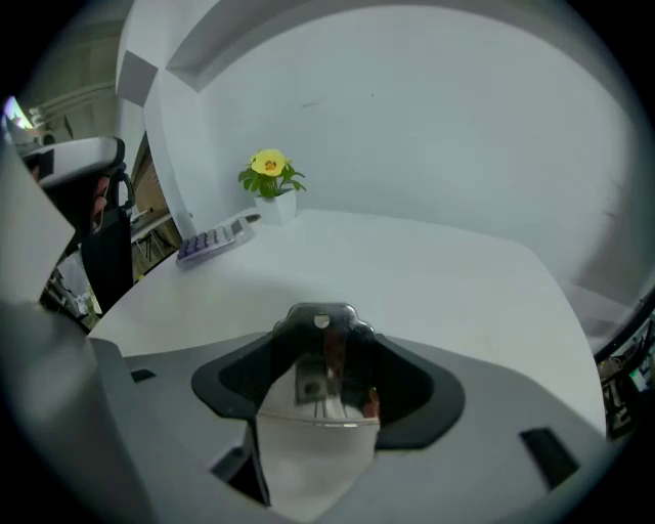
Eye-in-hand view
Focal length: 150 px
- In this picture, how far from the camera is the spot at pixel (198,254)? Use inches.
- about 8.7 inches
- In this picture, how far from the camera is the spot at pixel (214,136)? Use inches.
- about 19.6 inches
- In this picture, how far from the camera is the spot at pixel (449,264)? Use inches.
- about 7.9 inches
